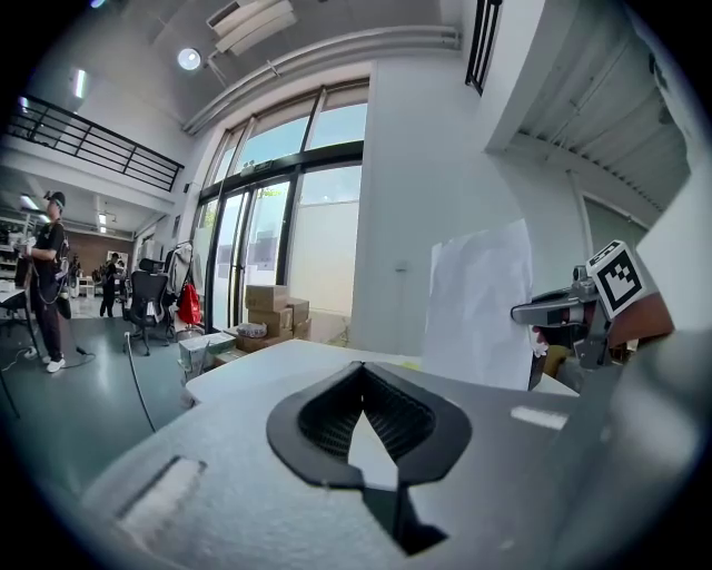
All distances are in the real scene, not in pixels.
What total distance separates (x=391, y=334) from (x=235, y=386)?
43.23 inches

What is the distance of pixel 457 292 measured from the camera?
0.920 feet

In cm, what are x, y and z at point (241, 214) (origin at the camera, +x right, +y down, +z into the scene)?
(-171.8, -101.7, 212.7)

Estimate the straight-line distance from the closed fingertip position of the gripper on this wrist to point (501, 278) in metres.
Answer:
0.257

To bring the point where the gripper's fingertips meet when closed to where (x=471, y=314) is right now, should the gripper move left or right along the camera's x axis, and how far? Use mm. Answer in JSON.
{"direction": "right", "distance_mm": 187}

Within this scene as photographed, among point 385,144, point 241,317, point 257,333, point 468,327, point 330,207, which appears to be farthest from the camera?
point 241,317

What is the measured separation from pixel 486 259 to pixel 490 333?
12.3 centimetres

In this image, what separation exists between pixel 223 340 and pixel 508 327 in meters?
1.297

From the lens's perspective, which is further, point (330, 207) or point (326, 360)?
point (330, 207)

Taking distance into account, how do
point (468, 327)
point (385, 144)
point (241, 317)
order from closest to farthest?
point (468, 327) → point (385, 144) → point (241, 317)

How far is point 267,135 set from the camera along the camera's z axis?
88.22 inches

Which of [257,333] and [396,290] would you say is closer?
[257,333]

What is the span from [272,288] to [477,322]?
1.117m

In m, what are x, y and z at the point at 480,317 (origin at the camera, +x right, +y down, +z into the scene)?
(0.205, 0.060, 0.241)

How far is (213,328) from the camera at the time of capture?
7.422 ft

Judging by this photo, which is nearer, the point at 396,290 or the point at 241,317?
the point at 396,290

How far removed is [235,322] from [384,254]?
2.210m

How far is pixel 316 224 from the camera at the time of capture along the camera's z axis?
1838 millimetres

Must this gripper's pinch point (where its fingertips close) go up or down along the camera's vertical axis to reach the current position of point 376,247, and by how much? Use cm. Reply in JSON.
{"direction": "up", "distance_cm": 33.4}

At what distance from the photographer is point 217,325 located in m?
2.225

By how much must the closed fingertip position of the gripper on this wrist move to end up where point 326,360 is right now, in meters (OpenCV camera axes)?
(-0.133, 0.268, 0.539)

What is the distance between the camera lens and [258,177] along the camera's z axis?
206.8 cm

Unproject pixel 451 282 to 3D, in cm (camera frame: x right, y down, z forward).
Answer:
(17.7, 0.0, 29.3)

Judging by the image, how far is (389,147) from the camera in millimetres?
1352

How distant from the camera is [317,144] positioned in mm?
1914

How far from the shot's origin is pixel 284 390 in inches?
16.17

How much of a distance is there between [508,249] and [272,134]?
3.700 meters
